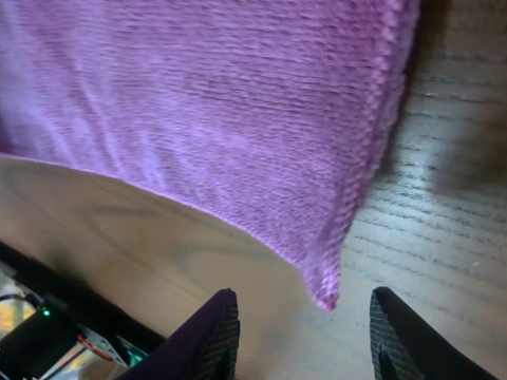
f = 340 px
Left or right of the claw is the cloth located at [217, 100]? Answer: left
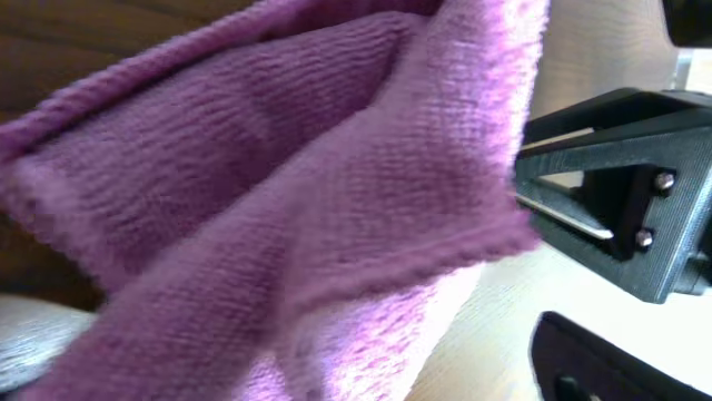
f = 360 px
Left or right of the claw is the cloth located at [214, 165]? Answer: left
